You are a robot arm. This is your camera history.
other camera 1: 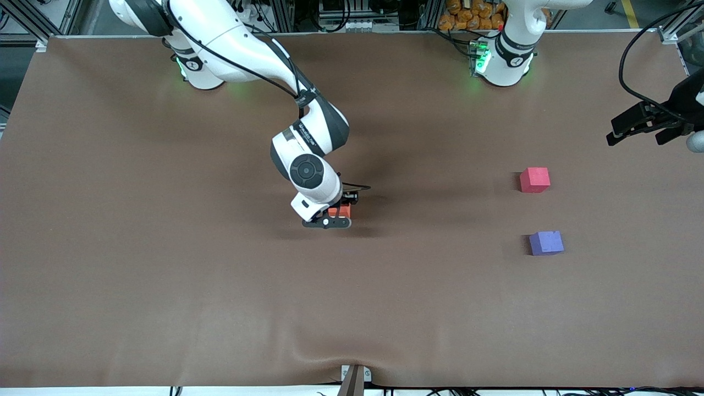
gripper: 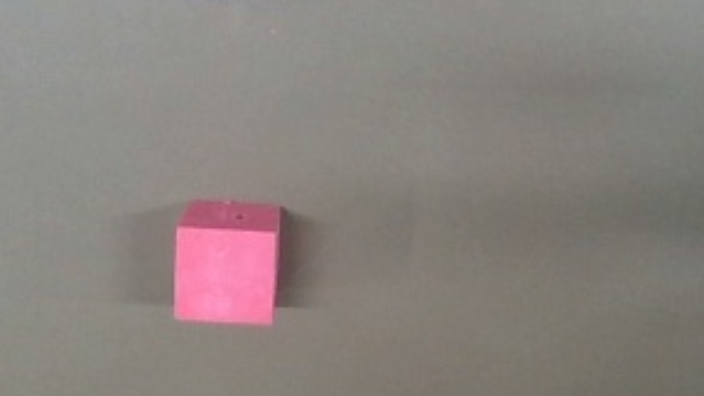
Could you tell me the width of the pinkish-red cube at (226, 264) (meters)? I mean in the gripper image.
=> Around 0.06 metres.
